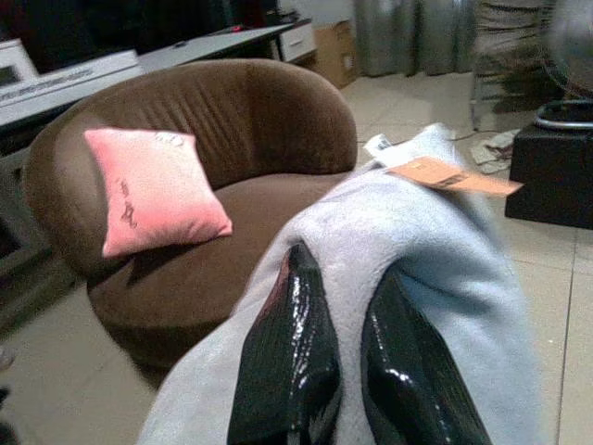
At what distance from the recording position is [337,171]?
3.452ft

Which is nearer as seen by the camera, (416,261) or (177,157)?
(416,261)

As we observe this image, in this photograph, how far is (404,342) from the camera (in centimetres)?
6.5

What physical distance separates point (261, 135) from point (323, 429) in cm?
108.2

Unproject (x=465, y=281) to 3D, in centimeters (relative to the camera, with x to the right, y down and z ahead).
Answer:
(4.4, 1.6, 10.1)

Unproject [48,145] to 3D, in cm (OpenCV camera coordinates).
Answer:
(-59.0, -18.1, 88.4)

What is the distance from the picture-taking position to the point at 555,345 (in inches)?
34.33

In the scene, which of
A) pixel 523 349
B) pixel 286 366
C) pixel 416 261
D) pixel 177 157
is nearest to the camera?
pixel 286 366

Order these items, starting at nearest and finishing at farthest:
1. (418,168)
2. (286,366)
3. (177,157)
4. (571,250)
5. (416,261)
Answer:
(286,366)
(416,261)
(418,168)
(177,157)
(571,250)

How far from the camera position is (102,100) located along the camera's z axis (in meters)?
0.99

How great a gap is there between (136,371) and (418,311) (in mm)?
1156

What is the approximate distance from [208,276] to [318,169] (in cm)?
45.9

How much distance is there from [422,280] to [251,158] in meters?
1.07

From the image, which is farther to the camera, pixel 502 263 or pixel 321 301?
pixel 502 263

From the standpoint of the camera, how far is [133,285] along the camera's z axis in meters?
0.80

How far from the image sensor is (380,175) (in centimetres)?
13.5

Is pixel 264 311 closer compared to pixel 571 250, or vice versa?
pixel 264 311

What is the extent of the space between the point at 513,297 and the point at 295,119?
38.35 inches

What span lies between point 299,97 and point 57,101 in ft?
2.23

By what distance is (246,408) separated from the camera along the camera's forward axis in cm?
6.1

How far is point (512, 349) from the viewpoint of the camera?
0.354 ft

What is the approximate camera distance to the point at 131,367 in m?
1.06

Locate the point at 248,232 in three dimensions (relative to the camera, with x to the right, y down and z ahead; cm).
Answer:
(-11.5, 2.3, 84.7)
